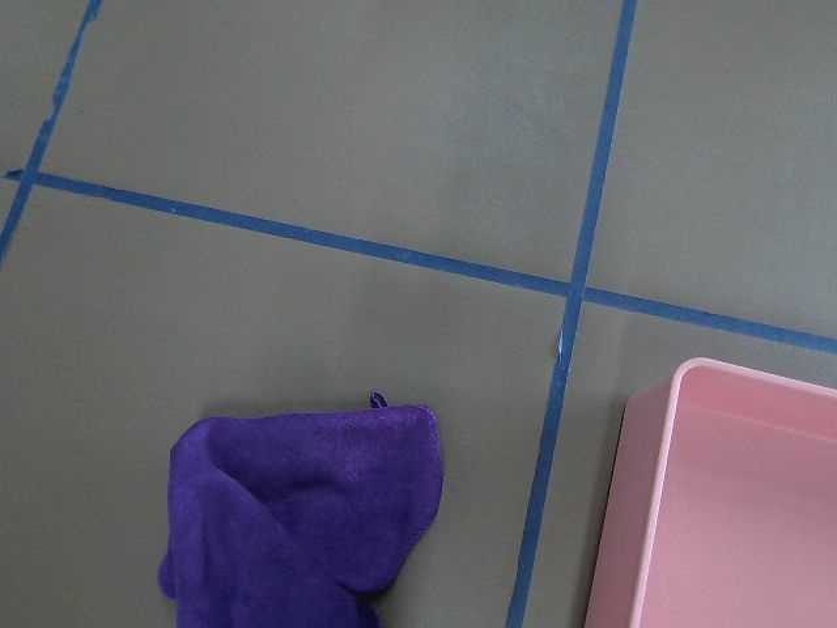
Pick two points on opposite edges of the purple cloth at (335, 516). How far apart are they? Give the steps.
True size ≈ 15.9 cm
Endpoints: (169, 516), (434, 516)
Size in the image = 434 − 169 = 265 px
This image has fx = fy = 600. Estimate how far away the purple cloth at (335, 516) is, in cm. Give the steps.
Distance from the camera = focal length × true size / size in the image = 600 × 15.9 / 265 = 36.0 cm
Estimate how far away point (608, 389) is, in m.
0.40
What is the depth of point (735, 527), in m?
0.38
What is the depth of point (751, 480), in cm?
38.3
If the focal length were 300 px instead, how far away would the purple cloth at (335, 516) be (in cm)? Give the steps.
Distance from the camera = focal length × true size / size in the image = 300 × 15.9 / 265 = 18.0 cm
